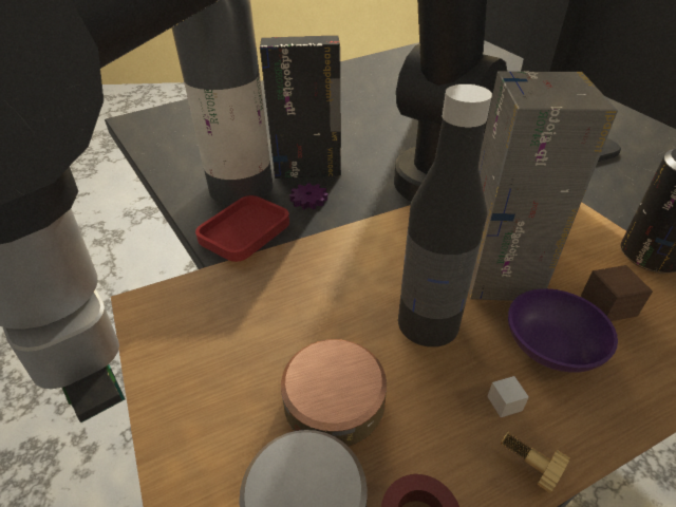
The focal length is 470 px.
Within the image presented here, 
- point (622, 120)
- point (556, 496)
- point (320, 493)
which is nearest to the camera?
point (320, 493)

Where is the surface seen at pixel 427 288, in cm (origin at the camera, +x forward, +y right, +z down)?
(39.1, 7.5, 3.0)

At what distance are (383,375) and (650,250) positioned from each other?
33.4cm

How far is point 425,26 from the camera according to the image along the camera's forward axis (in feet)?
1.57

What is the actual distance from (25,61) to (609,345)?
451mm

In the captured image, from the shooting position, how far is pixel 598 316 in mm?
432

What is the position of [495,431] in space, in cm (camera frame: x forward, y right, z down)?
(37.4, 12.7, 14.3)

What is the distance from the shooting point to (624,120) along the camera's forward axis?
0.79 m

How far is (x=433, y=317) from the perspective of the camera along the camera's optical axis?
0.41 metres

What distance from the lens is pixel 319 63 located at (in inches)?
22.24

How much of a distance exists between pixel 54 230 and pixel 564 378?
1.319 ft

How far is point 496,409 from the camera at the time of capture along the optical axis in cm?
38.6

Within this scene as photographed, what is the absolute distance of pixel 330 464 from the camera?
32.0 centimetres

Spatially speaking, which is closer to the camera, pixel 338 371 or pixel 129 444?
pixel 338 371

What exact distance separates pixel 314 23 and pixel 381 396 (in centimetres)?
266.7

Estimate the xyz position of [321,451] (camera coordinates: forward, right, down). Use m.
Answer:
(0.327, -0.011, 0.139)

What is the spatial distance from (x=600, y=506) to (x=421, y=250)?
94.6 centimetres

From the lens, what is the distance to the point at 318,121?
614mm

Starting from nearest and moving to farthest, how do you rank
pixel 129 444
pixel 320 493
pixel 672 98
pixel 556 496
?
pixel 320 493
pixel 556 496
pixel 672 98
pixel 129 444

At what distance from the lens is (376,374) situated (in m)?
0.38

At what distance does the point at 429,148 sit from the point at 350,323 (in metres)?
0.25

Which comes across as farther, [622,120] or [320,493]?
[622,120]
